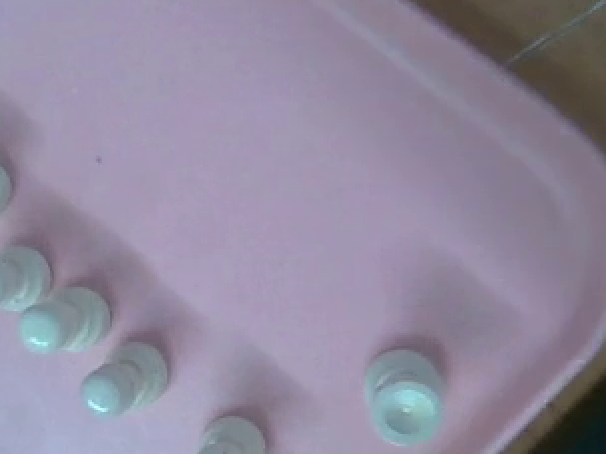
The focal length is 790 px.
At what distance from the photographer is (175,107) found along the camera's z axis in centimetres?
18.8

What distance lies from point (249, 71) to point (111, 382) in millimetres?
78

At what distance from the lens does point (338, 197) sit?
0.185 m

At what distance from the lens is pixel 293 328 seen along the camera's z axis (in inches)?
7.35

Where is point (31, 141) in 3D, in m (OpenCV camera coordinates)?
(-0.068, -0.022, 0.191)

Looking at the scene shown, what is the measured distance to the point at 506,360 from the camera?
0.182 meters

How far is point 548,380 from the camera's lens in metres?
0.171

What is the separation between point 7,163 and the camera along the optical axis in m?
0.192

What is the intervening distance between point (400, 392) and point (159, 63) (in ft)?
0.310

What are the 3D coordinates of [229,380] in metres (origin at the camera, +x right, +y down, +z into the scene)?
(-0.018, 0.037, 0.188)

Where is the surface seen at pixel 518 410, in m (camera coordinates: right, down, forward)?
(0.045, 0.039, 0.172)

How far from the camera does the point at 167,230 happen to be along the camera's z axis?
0.189 metres

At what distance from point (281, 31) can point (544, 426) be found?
10.7 centimetres

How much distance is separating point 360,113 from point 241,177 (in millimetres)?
30

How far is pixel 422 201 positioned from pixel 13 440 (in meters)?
0.119

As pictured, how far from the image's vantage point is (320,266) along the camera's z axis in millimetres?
186

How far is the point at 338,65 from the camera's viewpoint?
184 mm

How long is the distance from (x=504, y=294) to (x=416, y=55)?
0.056 metres
